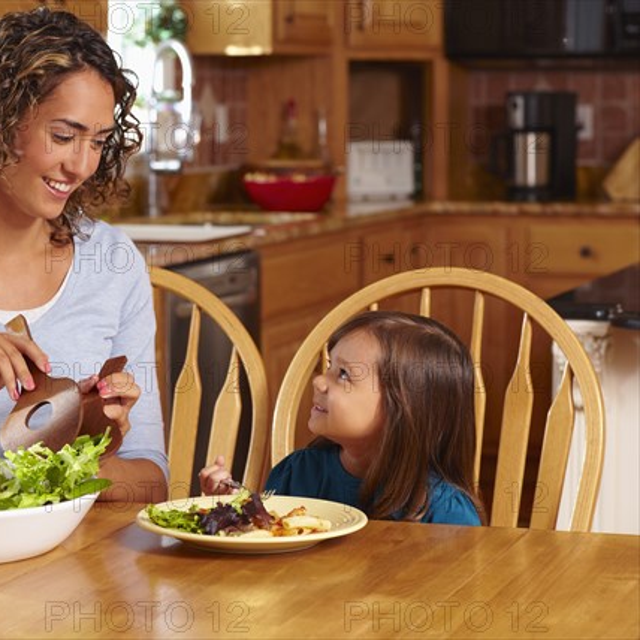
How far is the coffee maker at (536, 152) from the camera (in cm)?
762.3
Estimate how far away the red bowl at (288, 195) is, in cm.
669.1
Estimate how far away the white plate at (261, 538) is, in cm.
284.1
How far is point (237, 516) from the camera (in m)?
2.85
